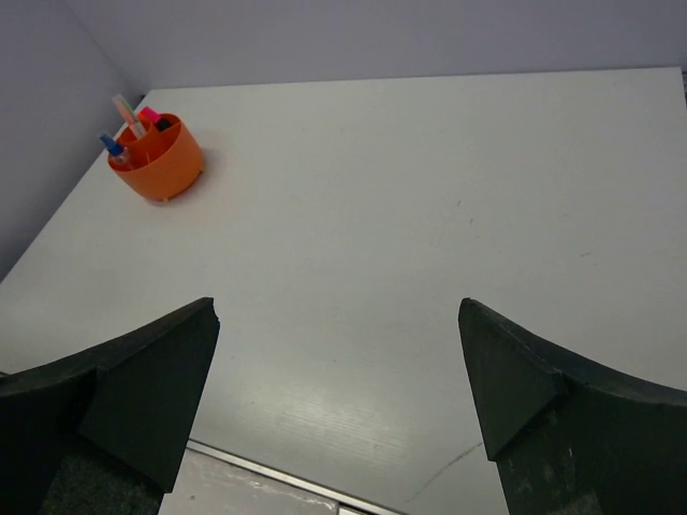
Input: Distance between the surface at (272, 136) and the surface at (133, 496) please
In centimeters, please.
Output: ~77.7 cm
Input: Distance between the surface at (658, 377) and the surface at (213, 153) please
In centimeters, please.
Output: ~78.6 cm
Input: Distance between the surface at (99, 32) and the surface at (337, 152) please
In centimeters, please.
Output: ~65.9 cm
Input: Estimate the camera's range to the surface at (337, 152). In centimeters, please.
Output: ~73.8 cm
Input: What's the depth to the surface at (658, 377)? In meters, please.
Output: ~0.429 m
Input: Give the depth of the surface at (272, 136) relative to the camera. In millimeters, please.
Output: ~810 mm
